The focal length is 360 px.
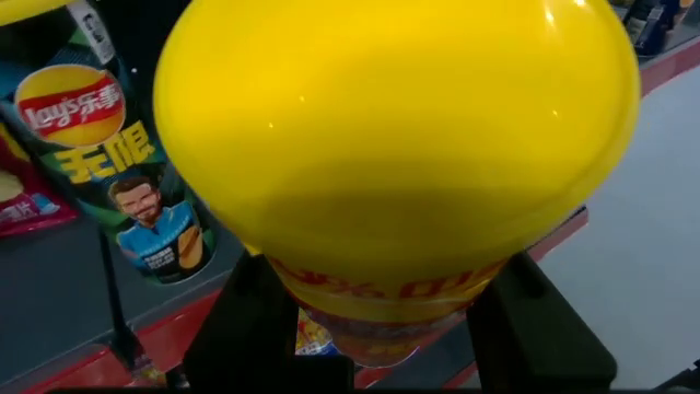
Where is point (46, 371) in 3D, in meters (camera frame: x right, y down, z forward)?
(-0.208, 0.114, 0.243)

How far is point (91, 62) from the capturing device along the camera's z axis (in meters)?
0.17

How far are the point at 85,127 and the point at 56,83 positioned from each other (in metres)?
0.02

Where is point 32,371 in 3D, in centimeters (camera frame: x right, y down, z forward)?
(-21.8, 11.4, 24.4)

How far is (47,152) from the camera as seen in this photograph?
0.608ft

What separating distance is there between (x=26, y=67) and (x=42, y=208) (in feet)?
0.77

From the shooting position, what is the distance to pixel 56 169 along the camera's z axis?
0.20 m

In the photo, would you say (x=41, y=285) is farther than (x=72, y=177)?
Yes

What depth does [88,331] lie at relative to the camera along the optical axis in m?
0.26

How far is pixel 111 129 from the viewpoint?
0.19 meters

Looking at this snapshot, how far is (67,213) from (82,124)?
0.719 feet

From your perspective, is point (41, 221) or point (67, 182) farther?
point (41, 221)

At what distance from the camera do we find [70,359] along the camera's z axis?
0.813 ft

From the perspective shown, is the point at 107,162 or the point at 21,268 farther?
the point at 21,268

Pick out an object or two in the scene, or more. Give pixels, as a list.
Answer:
- yellow lid [395,130]

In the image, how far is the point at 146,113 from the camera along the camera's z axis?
0.20 meters

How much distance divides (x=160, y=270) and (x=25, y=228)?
180 millimetres

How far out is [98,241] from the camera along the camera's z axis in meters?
0.32
